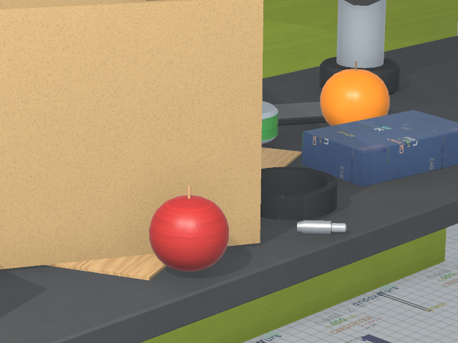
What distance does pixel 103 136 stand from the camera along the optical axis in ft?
3.782

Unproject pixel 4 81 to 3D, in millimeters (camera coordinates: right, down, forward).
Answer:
(-181, -73, 1114)

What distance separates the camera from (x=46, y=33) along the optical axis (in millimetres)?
1114

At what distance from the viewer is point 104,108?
1146mm

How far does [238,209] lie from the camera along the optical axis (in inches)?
47.62

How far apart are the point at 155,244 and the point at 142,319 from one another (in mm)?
79

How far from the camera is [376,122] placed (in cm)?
149.4

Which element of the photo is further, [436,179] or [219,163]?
[436,179]

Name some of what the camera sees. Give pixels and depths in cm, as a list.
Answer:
- box (382, 147): 139.9 cm

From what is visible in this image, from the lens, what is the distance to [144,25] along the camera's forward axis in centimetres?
113.7

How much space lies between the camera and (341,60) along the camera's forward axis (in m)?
1.781

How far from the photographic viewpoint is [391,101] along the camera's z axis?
174.7cm

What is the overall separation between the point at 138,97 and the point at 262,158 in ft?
1.150

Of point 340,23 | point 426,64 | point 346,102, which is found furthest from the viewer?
point 426,64

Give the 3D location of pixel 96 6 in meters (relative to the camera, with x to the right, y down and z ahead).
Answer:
(-0.107, -0.135, 1.120)

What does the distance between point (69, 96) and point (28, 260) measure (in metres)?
0.145

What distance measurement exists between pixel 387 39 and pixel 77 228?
5.087 ft

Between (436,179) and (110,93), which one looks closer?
(110,93)
